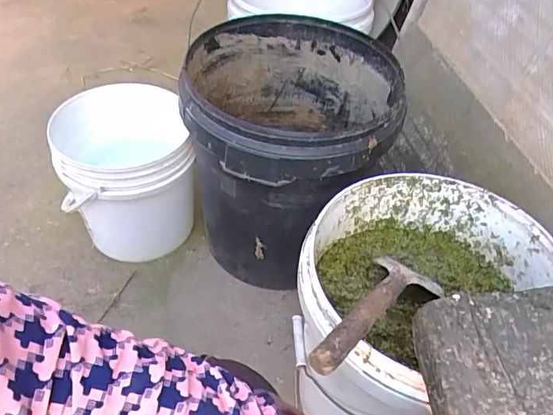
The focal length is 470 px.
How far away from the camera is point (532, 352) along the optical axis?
0.389 metres

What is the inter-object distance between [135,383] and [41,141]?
1070 millimetres

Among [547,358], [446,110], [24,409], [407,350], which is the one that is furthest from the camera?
[446,110]

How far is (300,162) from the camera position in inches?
25.59

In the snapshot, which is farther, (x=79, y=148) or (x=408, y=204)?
(x=79, y=148)

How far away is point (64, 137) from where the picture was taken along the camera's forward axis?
3.228 ft

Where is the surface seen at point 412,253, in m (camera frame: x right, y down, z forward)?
(0.200, 0.068, 0.685)

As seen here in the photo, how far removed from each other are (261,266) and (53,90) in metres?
0.803

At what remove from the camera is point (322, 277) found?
62.7cm

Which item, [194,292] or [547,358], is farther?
[194,292]

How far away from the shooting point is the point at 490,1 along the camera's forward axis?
841 millimetres

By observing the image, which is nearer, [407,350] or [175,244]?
[407,350]

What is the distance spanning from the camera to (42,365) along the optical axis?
0.657 ft

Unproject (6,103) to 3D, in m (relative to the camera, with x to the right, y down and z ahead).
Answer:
(-0.713, -0.275, 1.231)

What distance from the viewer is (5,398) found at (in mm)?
180

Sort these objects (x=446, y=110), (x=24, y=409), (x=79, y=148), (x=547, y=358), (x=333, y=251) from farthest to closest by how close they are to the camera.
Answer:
(x=79, y=148) > (x=446, y=110) > (x=333, y=251) > (x=547, y=358) > (x=24, y=409)

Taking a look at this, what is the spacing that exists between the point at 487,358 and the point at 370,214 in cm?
32.6

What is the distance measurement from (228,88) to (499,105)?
0.497m

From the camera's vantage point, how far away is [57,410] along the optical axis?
0.660 ft

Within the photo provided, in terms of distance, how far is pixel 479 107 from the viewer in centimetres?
83.6

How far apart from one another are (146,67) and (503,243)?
3.752 ft

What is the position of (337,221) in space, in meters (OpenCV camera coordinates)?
(0.084, 0.019, 0.644)

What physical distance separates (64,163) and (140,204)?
13.9cm
